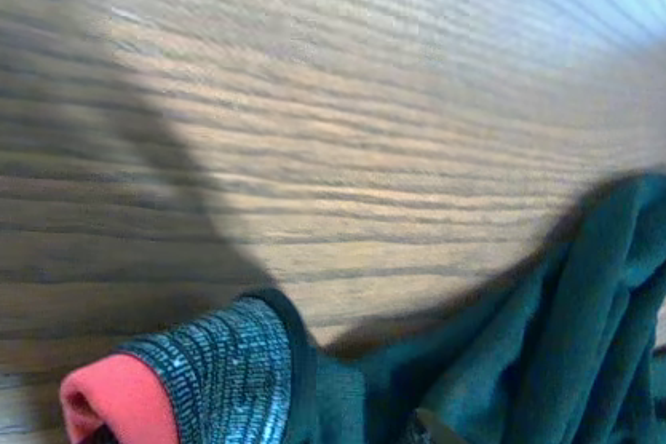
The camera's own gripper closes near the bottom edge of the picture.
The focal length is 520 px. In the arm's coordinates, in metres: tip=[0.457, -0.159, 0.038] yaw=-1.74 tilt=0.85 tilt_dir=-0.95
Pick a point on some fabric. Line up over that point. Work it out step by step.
Fabric: at (114, 395)
Where the gripper would land: (216, 422)
Error right in the picture ≈ -0.025 m
Error up in the picture ≈ 0.009 m
Picture right, in the arm's axes = (cos(yaw), sin(yaw)) = (cos(-1.74), sin(-1.74)) = (-0.168, -0.986)
Picture up, in the arm's axes = (-sin(yaw), cos(yaw)) = (0.986, -0.168)
Move = error right · picture right + error up · picture up = -0.025 · (-0.168, -0.986) + 0.009 · (0.986, -0.168) = (0.013, 0.023) m
Target = tip + move = (0.457, -0.159) + (0.013, 0.023) = (0.470, -0.136) m
Length of the move = √(0.013² + 0.023²) = 0.026 m
Lined up before moving (within 0.02 m)? 0.026 ≥ 0.02, so no
